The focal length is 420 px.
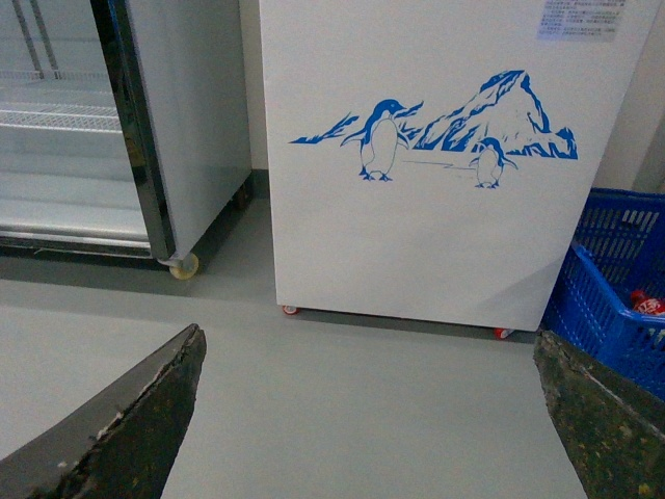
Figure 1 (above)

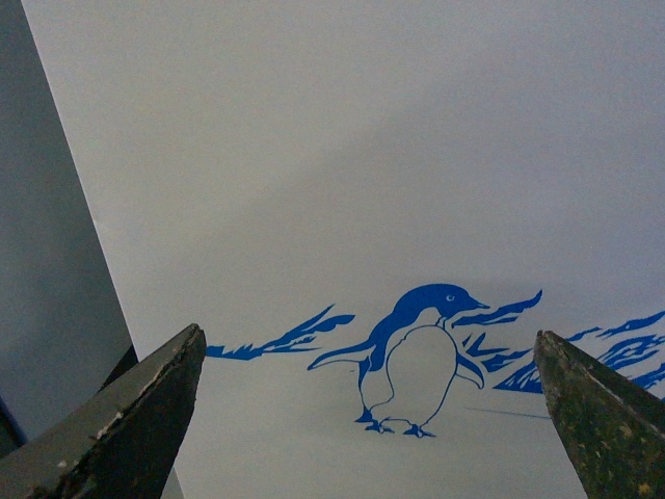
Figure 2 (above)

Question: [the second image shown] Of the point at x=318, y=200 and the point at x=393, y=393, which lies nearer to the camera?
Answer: the point at x=318, y=200

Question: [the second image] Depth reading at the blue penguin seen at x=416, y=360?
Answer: about 24.3 cm

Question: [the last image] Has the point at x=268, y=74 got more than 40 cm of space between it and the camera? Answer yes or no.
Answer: no

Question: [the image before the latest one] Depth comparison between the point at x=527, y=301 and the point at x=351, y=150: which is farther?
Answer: the point at x=527, y=301

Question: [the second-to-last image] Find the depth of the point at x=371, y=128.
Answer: about 63.2 cm

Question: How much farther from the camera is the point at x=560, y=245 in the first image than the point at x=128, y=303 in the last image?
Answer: 44.4 cm

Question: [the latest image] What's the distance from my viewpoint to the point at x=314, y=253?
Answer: about 22.0 cm

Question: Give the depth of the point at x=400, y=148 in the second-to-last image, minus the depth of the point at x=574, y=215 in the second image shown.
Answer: 45.0 cm

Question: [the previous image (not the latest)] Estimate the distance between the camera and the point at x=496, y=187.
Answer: about 65.2 cm

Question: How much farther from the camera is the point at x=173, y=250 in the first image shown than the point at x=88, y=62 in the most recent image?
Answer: 63.4 cm

